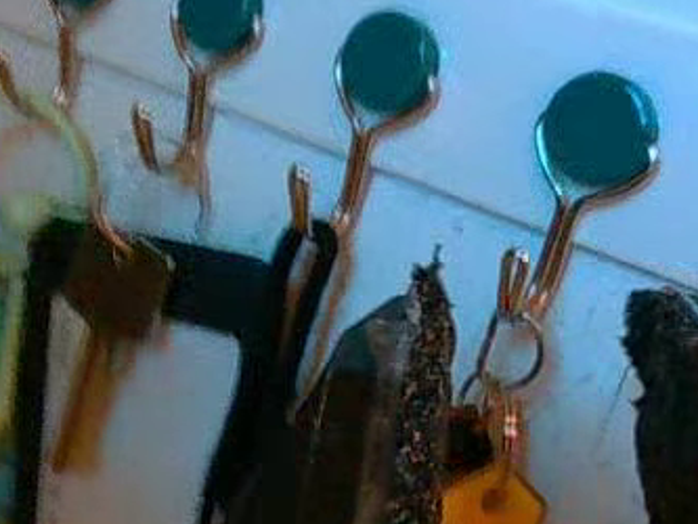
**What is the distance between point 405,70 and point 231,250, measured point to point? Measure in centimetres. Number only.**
5.3

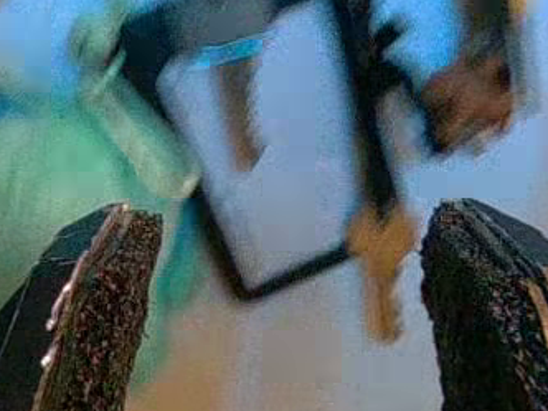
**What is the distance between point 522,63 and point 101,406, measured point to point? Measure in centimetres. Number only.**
16.7

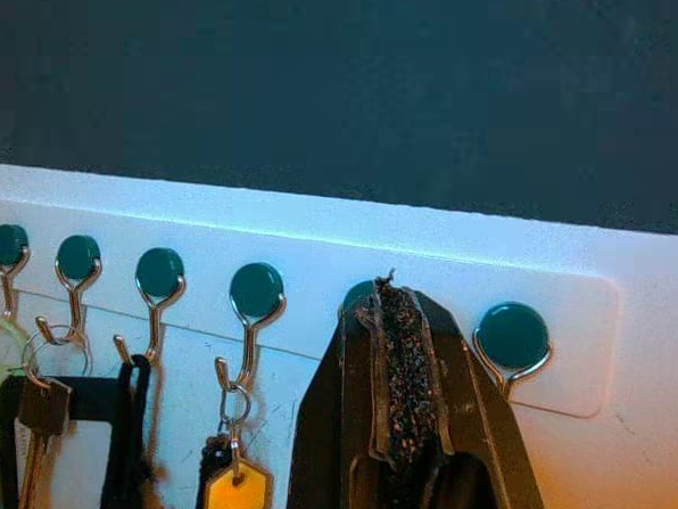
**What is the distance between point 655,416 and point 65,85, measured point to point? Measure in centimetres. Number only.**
25.3

